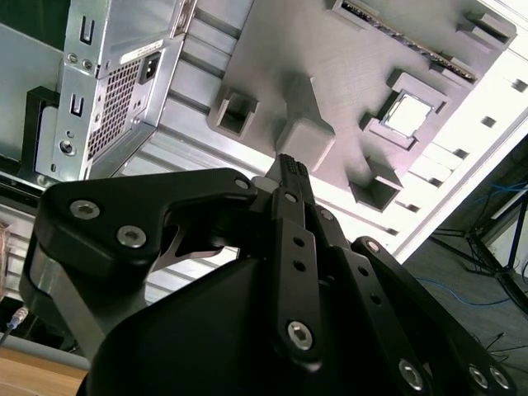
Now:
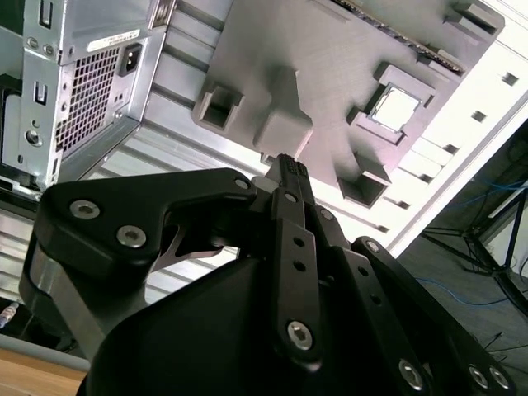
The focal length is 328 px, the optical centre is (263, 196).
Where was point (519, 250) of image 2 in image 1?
[522, 251]
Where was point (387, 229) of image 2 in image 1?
[396, 232]
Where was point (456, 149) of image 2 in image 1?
[466, 154]
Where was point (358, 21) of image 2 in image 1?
[373, 30]
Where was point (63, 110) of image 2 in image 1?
[96, 120]
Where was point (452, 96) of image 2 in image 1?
[463, 102]
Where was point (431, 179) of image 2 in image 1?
[440, 183]
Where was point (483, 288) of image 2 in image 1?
[485, 288]
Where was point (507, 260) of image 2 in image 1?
[510, 261]
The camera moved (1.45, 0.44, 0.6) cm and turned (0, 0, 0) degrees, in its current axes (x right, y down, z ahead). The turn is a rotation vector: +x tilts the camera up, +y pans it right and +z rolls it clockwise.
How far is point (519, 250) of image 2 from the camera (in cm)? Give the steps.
In image 1: (522, 251)
Lens distortion: small
With the camera's turn undone = (522, 251) rotated by (0, 0, 0) degrees = (522, 251)
Disparity in x = 522 - 519 = 3 px, too small to triangulate
Depth ≈ 128.6 cm
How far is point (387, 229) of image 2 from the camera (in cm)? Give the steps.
In image 1: (396, 232)
Lens distortion: small
With the camera's turn undone = (396, 232) rotated by (0, 0, 0) degrees = (396, 232)
Disparity in x = 396 - 387 = 9 px, too small to triangulate
Depth ≈ 40.5 cm
